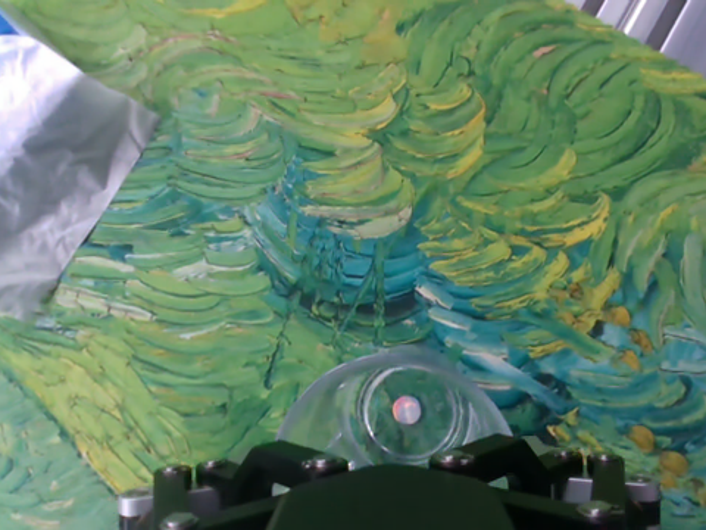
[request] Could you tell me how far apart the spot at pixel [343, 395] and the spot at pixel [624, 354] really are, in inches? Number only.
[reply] 5.7
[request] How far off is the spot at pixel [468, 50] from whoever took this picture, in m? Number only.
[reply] 0.343
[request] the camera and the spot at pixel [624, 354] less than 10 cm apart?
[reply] No.
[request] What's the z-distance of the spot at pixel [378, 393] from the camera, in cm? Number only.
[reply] 34.2
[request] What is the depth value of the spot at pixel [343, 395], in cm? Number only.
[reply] 33.7
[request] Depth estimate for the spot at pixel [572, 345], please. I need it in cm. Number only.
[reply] 33.4
